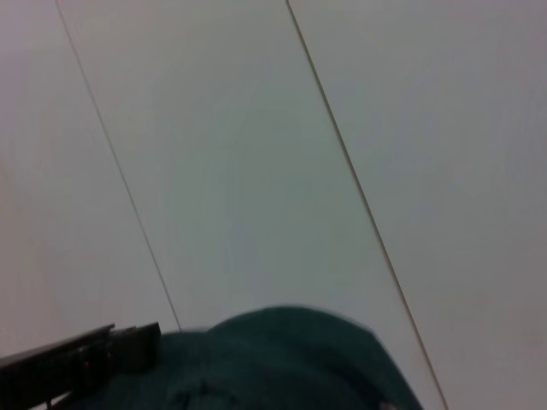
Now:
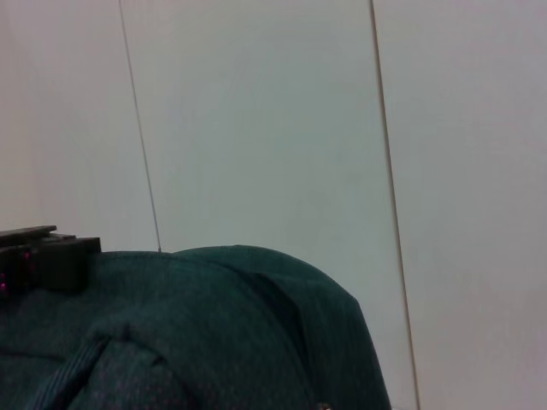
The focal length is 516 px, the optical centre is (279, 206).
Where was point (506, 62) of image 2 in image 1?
[442, 108]
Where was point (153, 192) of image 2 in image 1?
[168, 284]
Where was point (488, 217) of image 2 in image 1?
[465, 237]
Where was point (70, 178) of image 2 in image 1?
[88, 289]
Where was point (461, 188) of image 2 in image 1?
[436, 218]
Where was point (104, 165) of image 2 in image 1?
[119, 269]
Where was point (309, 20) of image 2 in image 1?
[274, 107]
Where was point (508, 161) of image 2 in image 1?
[468, 187]
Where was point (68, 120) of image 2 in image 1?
[78, 237]
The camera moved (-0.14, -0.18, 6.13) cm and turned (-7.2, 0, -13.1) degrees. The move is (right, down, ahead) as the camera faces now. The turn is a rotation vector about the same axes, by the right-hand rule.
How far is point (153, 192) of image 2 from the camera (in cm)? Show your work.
Same point in image 1: (168, 284)
Lens distortion: small
Without the rotation = (168, 284) rotated by (7.2, 0, 13.1) degrees = (162, 192)
Disparity in x = 162 - 153 = 9 px, too small to triangulate
Estimated depth ≈ 71.8 cm
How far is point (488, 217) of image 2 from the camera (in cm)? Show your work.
Same point in image 1: (465, 237)
Lens distortion: small
Without the rotation = (465, 237) rotated by (7.2, 0, 13.1) degrees = (460, 214)
Disparity in x = 460 - 488 = -28 px
Pixels from centre = 460 - 279 = 181 px
Depth = (focal length · move right - pixels from centre · move ahead) / disparity = (516 · (-0.14) - 181 · 6.13) / (-28) = (-72.24 - 1109.53) / (-28) = -1181.77 / (-28) = 42.2 cm
